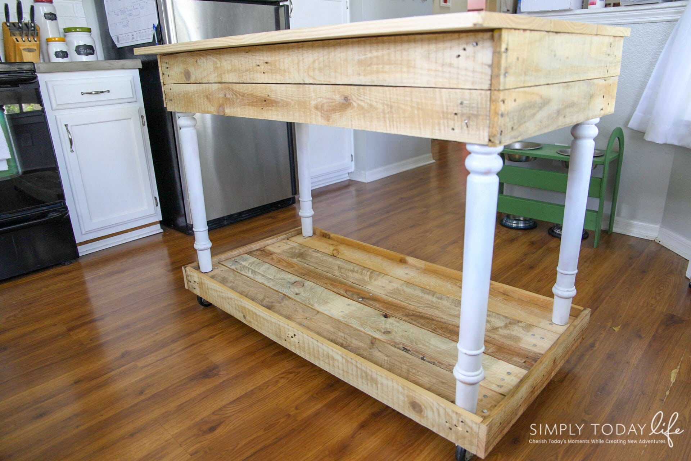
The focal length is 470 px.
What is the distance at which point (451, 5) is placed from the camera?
18.7 ft

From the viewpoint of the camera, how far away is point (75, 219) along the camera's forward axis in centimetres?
226

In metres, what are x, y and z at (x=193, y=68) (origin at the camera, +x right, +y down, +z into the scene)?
(-0.48, -0.51, 1.50)

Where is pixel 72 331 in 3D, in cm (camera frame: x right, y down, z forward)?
(-97, 36, 169)

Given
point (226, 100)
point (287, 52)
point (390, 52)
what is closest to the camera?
point (390, 52)

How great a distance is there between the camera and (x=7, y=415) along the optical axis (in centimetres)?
129

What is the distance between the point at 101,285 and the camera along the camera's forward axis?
6.64 ft

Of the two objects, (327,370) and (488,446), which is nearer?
(488,446)

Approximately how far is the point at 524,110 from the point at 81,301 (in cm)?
179

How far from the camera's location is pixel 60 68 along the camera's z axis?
2.09 metres

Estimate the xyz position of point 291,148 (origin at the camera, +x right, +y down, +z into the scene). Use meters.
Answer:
(-0.33, -0.51, 2.92)

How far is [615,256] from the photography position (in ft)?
6.99

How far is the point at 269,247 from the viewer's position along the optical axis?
6.81ft

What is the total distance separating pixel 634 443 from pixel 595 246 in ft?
4.18

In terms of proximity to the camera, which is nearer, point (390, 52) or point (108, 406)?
point (390, 52)

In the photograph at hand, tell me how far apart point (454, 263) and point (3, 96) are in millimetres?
1991

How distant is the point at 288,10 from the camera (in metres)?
2.66

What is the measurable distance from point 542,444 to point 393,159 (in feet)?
9.34

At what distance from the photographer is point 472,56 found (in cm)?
81

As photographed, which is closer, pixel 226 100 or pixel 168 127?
pixel 226 100

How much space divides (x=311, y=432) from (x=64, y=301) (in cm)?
127

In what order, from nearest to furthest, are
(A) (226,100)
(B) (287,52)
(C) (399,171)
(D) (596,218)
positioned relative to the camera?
(B) (287,52) < (A) (226,100) < (D) (596,218) < (C) (399,171)

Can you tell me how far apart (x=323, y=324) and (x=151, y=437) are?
0.55 meters
